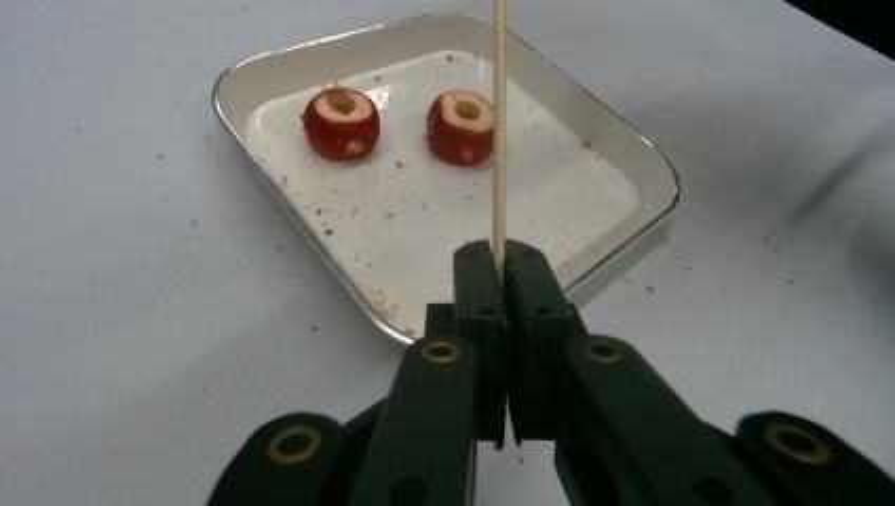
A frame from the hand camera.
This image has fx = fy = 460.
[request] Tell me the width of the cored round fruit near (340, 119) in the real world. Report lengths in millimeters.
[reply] approximately 27 millimeters
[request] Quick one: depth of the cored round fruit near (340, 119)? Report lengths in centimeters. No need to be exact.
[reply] approximately 17 centimeters
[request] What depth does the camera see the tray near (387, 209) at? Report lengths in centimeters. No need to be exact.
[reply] approximately 17 centimeters
